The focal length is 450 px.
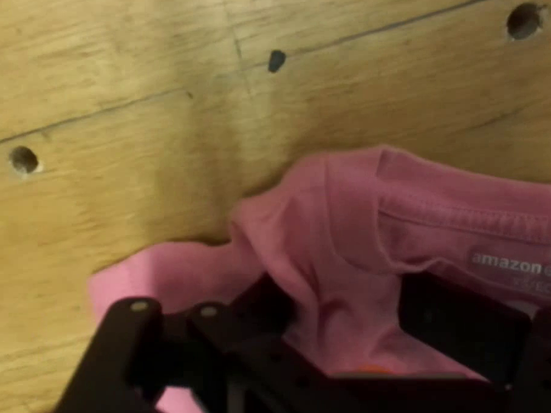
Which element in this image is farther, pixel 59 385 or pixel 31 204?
pixel 59 385

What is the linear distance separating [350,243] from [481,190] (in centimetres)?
4.3

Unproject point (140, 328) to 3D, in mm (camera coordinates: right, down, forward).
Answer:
(-32, 29, 105)

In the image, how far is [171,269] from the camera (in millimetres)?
151

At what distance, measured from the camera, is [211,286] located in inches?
5.85

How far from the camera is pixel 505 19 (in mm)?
126

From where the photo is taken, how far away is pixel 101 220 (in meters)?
0.154

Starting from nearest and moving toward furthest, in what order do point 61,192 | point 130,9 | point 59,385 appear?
point 130,9, point 61,192, point 59,385

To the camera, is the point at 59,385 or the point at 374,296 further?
the point at 59,385

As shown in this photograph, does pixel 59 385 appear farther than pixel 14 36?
Yes

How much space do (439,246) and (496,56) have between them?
5.8 centimetres

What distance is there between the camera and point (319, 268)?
0.460 feet

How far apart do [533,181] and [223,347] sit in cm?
10.8

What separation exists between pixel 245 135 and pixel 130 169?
40 mm

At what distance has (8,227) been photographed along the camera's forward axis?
0.513 feet

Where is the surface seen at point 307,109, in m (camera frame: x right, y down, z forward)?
(0.010, -0.030, 0.137)

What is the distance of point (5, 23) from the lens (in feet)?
0.434

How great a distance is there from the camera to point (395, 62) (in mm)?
131

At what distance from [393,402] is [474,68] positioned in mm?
95

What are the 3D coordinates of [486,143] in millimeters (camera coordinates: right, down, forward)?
(64, -19, 138)

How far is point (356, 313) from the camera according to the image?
0.145m

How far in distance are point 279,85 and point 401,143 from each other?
0.041 m

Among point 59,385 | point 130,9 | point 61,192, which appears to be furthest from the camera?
point 59,385
